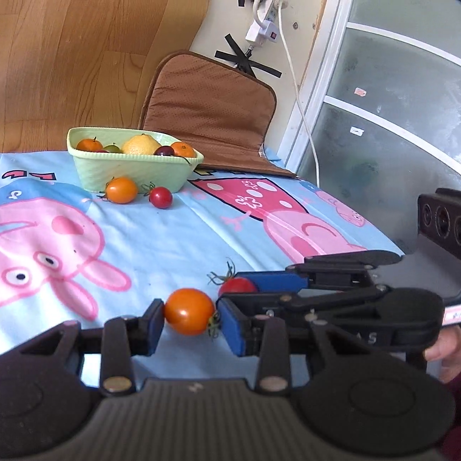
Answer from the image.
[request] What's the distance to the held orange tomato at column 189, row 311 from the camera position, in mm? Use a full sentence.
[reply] Looking through the camera, the held orange tomato at column 189, row 311 is about 145 mm away.
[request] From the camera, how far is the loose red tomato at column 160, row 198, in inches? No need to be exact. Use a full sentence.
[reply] The range from the camera to the loose red tomato at column 160, row 198 is 11 in.
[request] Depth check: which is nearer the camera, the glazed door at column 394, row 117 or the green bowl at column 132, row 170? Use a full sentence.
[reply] Checking the glazed door at column 394, row 117 against the green bowl at column 132, row 170, the one with less depth is the green bowl.
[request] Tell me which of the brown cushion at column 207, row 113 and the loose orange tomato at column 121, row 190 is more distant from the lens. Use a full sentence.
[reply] As for the brown cushion at column 207, row 113 and the loose orange tomato at column 121, row 190, the farther away is the brown cushion.
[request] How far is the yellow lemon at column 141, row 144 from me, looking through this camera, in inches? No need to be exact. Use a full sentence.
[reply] The yellow lemon at column 141, row 144 sits 12 in from the camera.
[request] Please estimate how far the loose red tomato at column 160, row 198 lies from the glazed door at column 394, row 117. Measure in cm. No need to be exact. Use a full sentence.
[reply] The distance of the loose red tomato at column 160, row 198 from the glazed door at column 394, row 117 is about 64 cm.
